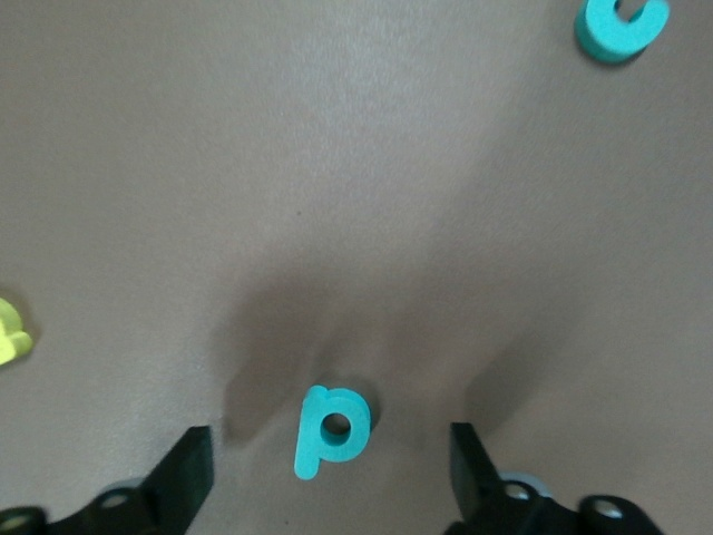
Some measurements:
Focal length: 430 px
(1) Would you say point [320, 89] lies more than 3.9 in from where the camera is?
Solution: yes
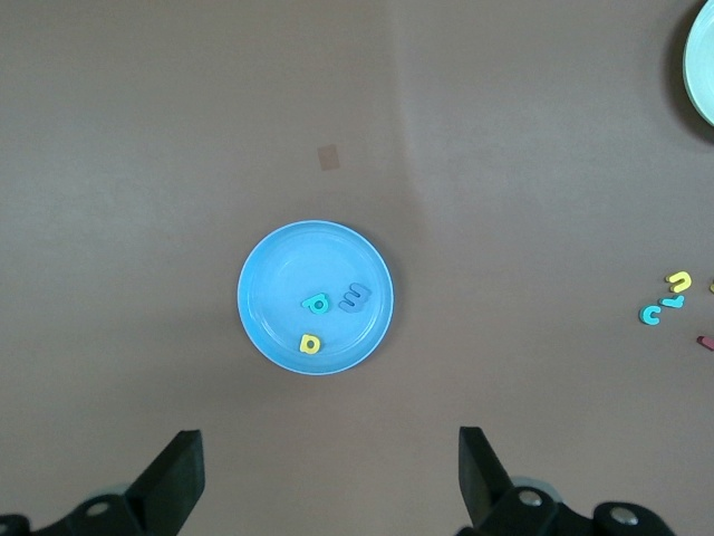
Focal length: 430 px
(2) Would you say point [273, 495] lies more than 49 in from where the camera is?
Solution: no
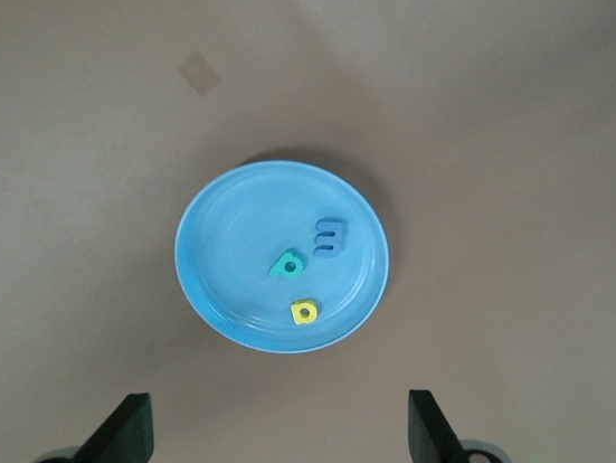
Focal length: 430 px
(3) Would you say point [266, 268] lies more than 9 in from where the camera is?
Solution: yes
